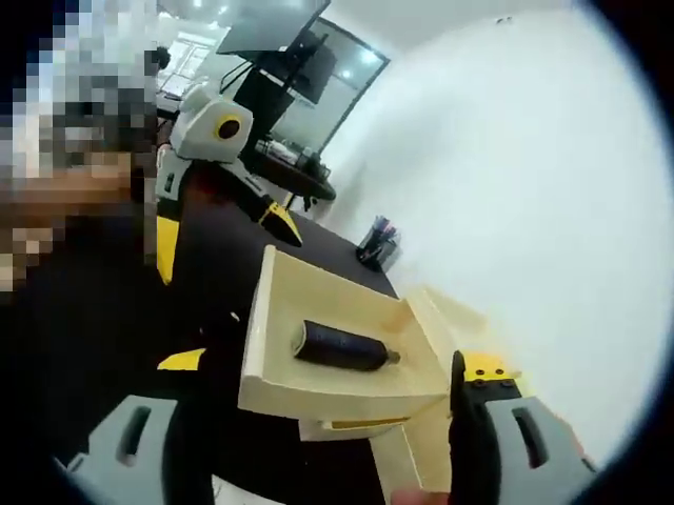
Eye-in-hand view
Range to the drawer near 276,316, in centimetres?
Its depth is about 18.9 cm.
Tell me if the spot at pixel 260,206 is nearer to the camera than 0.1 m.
no
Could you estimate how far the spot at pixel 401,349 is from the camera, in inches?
Maybe 8.8 in.
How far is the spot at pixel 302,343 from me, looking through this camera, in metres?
0.166 m.
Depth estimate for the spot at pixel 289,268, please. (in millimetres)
Looks like 200 mm.
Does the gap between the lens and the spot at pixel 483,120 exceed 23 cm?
yes
